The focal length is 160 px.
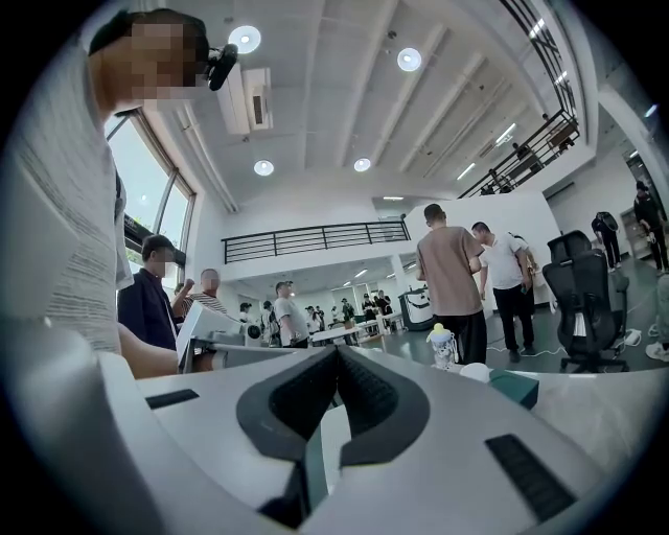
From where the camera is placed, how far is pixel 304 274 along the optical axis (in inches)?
195.59

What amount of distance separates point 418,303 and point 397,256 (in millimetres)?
1836

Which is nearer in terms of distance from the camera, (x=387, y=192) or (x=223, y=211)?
(x=223, y=211)

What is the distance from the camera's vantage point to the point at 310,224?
4934 millimetres

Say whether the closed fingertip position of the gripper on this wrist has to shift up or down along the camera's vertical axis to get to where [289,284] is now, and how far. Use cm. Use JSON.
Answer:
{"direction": "down", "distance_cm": 22.7}

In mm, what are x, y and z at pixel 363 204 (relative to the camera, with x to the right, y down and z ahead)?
(894, -2299, 5373)

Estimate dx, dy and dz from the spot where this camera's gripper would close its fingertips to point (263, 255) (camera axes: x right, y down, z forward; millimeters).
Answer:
(-2250, -444, 4405)

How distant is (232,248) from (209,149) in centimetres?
298.1

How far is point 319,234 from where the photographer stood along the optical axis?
4.902 metres

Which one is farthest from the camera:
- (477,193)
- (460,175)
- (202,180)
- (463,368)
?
(460,175)

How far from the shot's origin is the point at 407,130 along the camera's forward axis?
3.995 metres

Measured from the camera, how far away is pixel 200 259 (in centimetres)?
313.8

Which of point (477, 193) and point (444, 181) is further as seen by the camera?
point (444, 181)

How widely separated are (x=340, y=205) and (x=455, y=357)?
538.9 centimetres

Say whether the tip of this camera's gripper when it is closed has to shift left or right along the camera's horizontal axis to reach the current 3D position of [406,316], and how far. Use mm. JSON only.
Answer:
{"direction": "right", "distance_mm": 1957}

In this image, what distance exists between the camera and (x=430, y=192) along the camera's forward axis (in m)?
5.820

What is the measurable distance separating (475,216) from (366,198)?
3604 millimetres

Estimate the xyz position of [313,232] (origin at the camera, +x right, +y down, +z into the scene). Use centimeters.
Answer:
(-79.9, -113.8, 488.2)

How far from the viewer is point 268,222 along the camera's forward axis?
473.7 centimetres

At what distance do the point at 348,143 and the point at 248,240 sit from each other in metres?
4.528

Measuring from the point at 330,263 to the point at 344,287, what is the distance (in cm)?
147.3

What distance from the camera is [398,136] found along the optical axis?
4253mm

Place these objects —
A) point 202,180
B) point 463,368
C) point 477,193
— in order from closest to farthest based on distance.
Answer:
point 463,368
point 202,180
point 477,193

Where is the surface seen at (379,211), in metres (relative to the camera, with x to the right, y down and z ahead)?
(1.560, -2.128, 5.602)

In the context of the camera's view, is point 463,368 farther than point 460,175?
No

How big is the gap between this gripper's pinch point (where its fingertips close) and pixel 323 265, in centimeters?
459.3

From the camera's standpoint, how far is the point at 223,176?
3.986 meters
